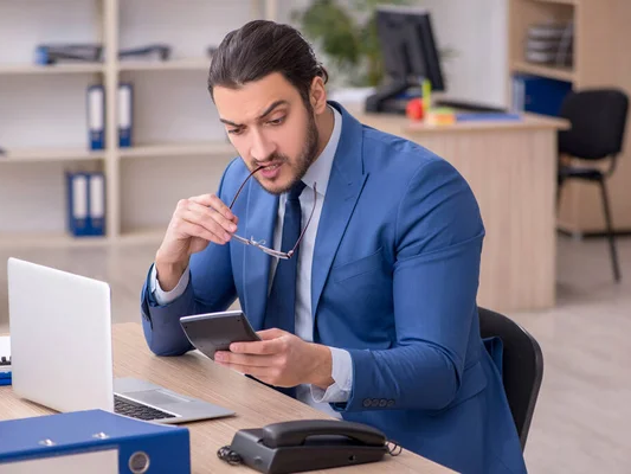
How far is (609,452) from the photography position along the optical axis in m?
3.76

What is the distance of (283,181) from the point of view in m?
2.12

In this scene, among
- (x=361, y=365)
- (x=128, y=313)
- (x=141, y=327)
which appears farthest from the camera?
(x=128, y=313)

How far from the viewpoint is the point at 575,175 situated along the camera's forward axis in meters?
6.00

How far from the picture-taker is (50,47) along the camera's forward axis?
671cm

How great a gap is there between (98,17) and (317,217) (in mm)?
5108

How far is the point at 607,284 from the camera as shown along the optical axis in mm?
5930

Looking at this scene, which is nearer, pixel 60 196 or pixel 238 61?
pixel 238 61

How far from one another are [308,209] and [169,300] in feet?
0.98

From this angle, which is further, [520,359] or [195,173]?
[195,173]

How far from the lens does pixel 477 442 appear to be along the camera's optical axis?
6.73 ft

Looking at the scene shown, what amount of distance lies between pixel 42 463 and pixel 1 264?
5.08 metres

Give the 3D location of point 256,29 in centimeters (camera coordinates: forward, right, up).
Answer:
(210, -10, 35)

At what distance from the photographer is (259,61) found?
2.05 m

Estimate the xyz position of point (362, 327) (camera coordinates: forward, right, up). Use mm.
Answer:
(2117, 81, -156)

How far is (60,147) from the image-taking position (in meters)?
7.03

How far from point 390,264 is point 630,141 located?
16.9 ft

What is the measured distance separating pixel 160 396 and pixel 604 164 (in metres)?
5.37

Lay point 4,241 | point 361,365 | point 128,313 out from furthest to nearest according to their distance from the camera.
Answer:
point 4,241 → point 128,313 → point 361,365

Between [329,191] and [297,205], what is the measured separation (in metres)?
0.08

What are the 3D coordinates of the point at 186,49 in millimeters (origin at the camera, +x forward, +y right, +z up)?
(7214, -755, 1098)

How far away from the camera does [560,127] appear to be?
213 inches

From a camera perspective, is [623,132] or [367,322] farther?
[623,132]
